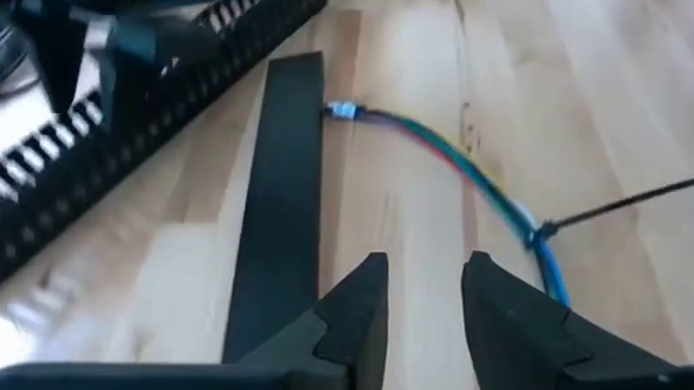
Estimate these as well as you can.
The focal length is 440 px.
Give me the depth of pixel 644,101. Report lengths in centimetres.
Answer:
30.0cm.
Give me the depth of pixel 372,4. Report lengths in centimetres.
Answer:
46.1cm.
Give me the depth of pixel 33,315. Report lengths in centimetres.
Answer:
30.0cm.
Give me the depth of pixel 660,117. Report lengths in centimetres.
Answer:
28.7cm.
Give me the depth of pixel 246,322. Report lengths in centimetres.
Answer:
26.0cm.
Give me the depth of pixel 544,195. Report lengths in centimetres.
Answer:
26.9cm.
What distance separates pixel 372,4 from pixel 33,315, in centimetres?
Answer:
39.4cm.
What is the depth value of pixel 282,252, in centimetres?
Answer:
28.4cm.
